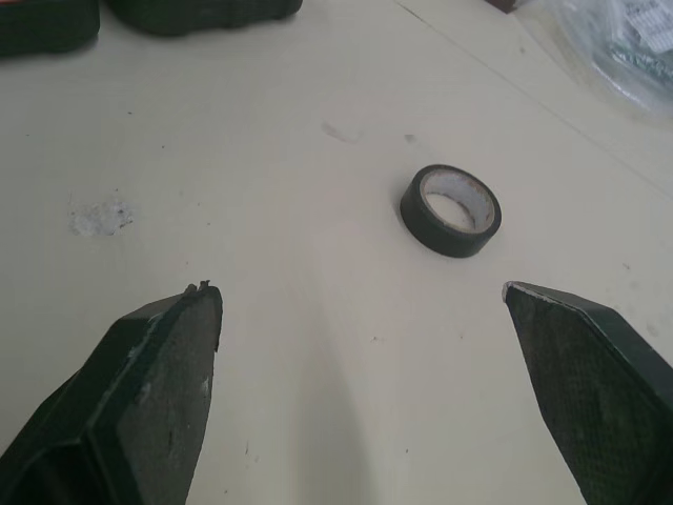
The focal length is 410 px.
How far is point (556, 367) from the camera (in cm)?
7.8
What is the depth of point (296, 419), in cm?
13.7
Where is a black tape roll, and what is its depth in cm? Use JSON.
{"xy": [454, 241], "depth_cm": 19.4}
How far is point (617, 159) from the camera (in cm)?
29.1
